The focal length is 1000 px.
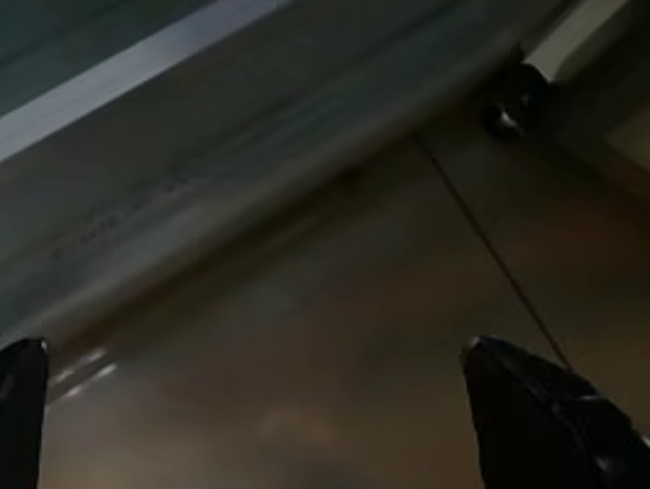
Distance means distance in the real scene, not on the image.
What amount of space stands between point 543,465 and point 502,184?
0.77 metres

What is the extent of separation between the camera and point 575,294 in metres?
0.84

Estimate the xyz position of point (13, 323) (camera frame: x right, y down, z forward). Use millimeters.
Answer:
(-196, 50, 608)

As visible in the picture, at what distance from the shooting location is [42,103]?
33.7cm

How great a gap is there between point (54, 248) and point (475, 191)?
0.39m

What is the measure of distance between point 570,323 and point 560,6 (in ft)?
0.85

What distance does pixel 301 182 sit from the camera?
0.70 metres

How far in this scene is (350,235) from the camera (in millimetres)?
797

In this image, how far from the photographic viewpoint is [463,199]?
83.3 cm

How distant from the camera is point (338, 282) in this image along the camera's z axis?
782mm

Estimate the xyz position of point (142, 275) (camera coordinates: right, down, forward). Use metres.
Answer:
(-0.122, 0.021, 0.658)

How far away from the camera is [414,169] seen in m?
0.83

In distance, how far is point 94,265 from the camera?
0.62 meters

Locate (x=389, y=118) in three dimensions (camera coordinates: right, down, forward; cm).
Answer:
(4.4, -8.8, 70.7)

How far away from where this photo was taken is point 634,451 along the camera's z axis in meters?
0.09
